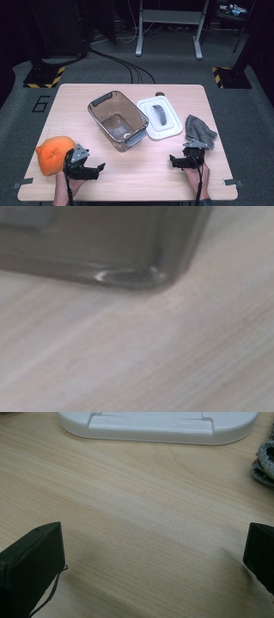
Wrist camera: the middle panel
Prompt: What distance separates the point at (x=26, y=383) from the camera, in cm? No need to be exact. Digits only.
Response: 18

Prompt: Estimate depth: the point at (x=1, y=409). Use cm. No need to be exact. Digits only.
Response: 17

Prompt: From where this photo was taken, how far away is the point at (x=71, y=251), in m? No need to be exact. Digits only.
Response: 0.23

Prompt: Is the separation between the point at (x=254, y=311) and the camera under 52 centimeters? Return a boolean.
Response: true

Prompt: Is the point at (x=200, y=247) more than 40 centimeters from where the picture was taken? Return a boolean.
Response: false

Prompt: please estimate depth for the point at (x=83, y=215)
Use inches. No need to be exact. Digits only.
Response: 10

